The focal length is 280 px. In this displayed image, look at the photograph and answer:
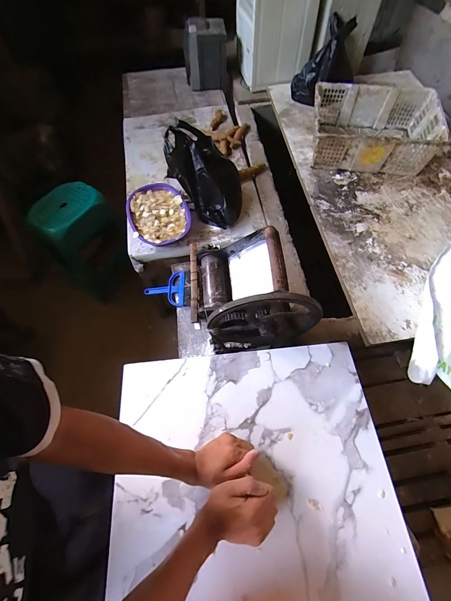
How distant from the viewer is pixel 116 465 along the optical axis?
40.2 cm

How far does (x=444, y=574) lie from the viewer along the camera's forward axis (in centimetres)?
67.1

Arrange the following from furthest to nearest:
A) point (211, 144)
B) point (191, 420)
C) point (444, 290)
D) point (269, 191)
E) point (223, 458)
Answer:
point (269, 191), point (211, 144), point (444, 290), point (191, 420), point (223, 458)

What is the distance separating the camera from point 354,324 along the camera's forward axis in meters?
0.885

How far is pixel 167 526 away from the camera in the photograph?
1.555ft

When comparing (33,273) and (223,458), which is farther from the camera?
(33,273)

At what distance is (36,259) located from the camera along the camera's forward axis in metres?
1.585

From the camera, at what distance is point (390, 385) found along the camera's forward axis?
94.1cm

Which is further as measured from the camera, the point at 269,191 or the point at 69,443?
the point at 269,191

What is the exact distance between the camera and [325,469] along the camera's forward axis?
50.7cm

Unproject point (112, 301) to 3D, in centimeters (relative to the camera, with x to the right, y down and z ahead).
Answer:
(-64.8, 0.3, 159.7)

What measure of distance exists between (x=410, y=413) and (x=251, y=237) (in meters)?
0.777

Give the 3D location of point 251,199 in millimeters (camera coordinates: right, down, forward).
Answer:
(111, -424, 1171)

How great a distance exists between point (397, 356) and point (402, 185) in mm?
691

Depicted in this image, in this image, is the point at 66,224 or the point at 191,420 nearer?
the point at 191,420

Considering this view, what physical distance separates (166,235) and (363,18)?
56.32 inches

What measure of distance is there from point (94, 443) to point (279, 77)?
1827 millimetres

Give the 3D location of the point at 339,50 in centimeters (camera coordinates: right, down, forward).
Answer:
(50.4, -110.4, 123.4)

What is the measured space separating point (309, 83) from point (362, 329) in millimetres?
1237

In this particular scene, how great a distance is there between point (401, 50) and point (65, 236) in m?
2.141

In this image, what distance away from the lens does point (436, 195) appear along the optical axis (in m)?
1.103

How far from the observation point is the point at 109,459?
0.390m

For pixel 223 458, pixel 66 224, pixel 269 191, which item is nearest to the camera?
pixel 223 458
